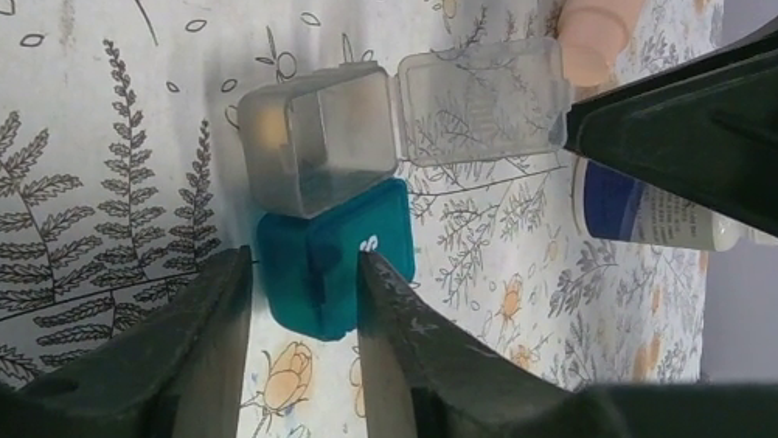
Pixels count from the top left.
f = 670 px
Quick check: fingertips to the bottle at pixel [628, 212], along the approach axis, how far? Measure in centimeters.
The bottle at pixel [628, 212] is 10.8 centimeters ahead.
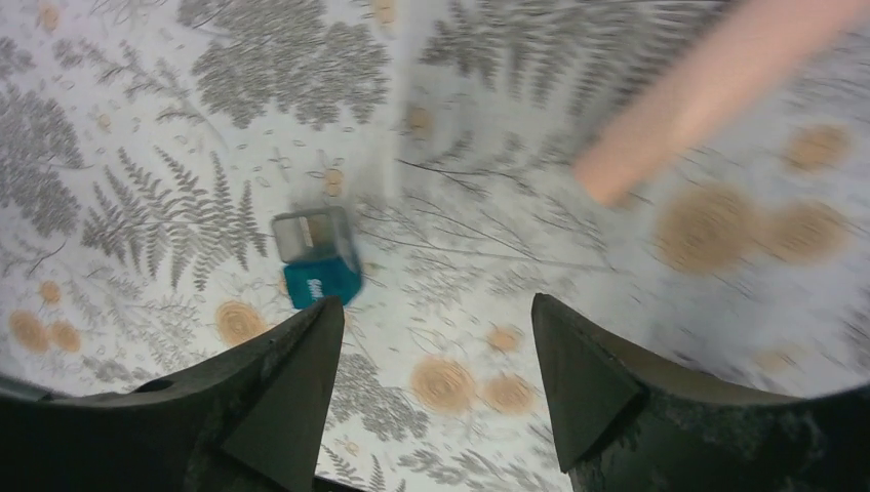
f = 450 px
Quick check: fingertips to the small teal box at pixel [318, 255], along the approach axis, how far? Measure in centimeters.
The small teal box at pixel [318, 255] is 8.3 centimeters ahead.
